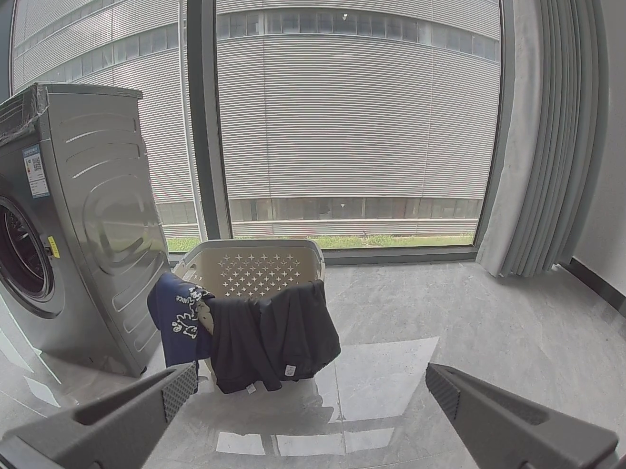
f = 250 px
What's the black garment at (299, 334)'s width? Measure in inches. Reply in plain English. To fit around the black garment at (299, 334), the fingers should spread 6.5 in.
